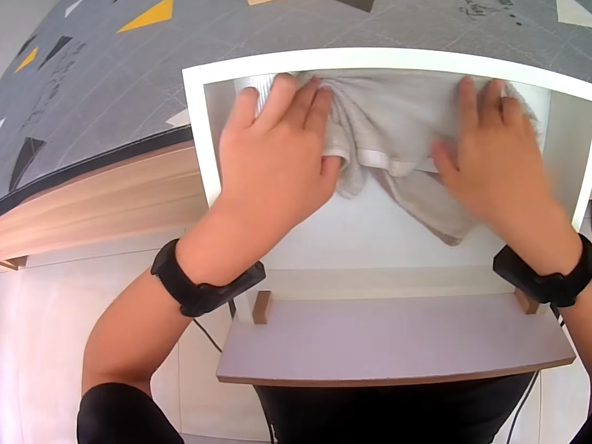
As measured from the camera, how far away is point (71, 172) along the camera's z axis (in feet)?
1.276

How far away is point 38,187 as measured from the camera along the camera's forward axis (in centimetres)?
40.5

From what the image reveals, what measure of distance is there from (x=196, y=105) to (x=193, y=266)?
0.127 m

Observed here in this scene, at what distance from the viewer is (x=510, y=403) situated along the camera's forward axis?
364mm

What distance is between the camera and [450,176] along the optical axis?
0.255 meters

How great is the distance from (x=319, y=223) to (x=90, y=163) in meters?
0.317

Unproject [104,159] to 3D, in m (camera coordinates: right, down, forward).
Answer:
(-0.252, -0.090, 0.379)

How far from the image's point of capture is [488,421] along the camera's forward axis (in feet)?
1.181

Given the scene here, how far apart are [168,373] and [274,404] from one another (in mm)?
337

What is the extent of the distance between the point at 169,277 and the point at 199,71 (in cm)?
16.0

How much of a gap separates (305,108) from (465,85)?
15.6 centimetres

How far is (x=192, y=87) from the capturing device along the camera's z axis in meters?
0.237

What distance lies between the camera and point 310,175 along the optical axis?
0.809 ft

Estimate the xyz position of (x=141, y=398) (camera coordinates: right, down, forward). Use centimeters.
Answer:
(-14.4, 15.4, 24.3)

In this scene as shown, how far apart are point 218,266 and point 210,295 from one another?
0.100ft

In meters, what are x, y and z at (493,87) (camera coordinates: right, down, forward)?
(0.187, -0.138, 0.260)

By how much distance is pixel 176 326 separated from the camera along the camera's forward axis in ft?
0.861

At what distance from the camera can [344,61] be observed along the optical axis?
0.220 meters
